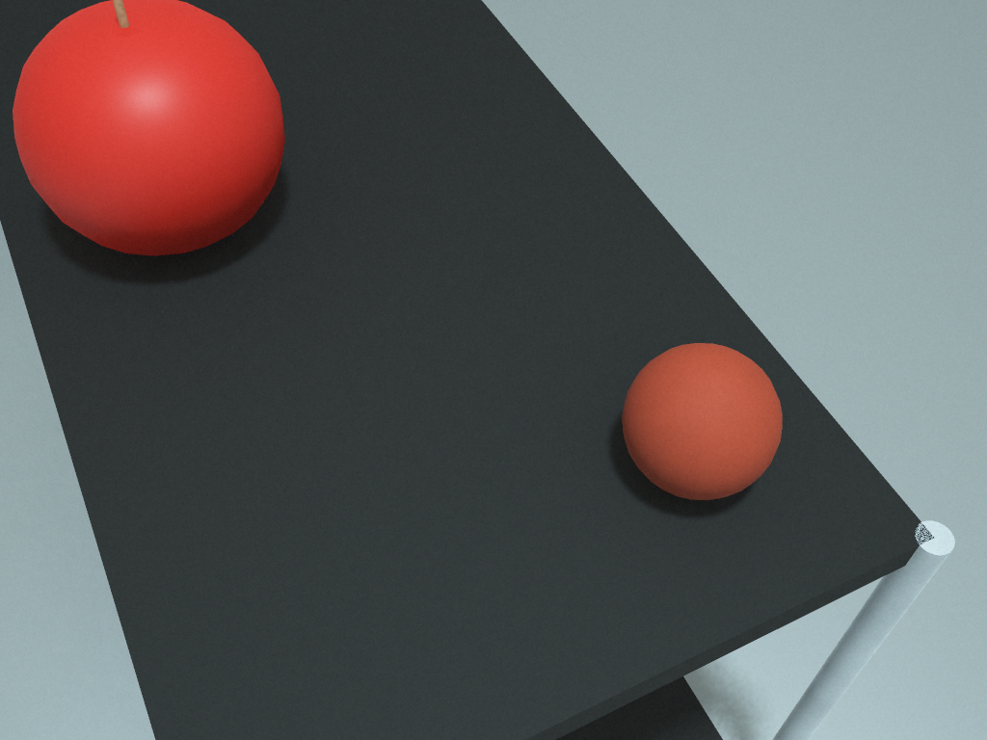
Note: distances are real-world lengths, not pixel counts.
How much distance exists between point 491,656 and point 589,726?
225 mm

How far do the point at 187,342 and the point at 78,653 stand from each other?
241 millimetres

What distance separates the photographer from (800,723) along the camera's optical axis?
0.37 meters

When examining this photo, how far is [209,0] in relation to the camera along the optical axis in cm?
41.2

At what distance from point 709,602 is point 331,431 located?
0.11 meters

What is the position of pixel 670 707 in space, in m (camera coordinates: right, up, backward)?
(0.077, -0.147, -0.459)

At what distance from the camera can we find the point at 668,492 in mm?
278

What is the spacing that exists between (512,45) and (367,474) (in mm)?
196

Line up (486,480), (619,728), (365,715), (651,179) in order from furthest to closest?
(651,179) > (619,728) > (486,480) > (365,715)

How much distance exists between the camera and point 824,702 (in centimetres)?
34.9

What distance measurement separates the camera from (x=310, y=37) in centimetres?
39.9

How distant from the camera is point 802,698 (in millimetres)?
362

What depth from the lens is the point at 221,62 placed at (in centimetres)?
28.7

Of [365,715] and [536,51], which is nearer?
[365,715]

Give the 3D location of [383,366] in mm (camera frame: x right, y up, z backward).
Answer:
(-32, 1, -302)

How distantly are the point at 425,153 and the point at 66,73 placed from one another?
0.398 ft

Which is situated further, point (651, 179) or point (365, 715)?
point (651, 179)

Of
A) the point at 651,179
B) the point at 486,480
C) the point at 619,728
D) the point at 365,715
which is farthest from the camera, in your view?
the point at 651,179

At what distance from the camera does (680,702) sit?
460 mm

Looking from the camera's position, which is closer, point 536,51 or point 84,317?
point 84,317

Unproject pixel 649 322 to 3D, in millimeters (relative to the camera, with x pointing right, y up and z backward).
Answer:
(46, 14, -315)

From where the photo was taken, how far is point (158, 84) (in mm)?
276

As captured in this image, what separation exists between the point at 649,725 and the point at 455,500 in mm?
228
